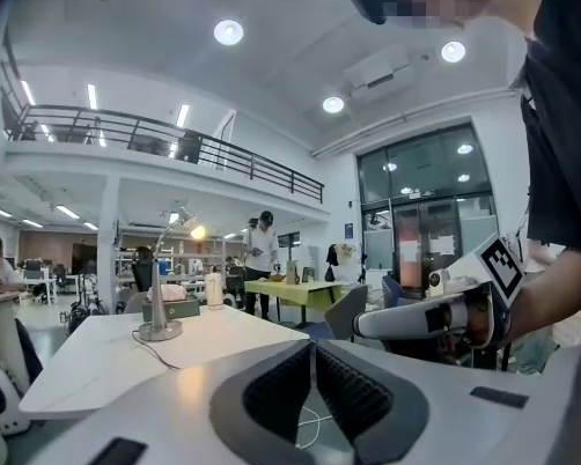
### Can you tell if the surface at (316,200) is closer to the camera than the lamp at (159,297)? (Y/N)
N

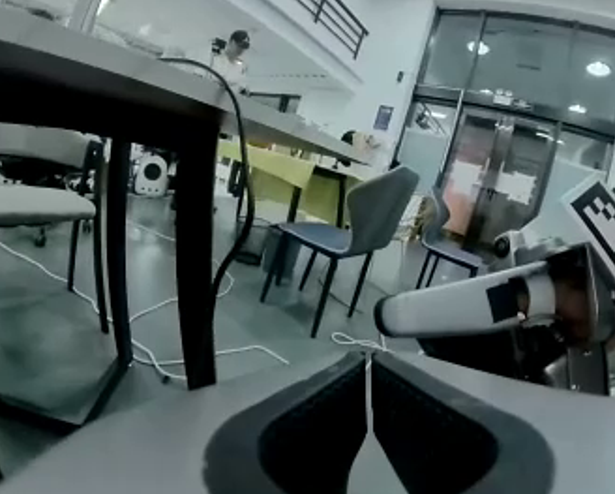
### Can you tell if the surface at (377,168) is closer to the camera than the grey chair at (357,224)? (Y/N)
N

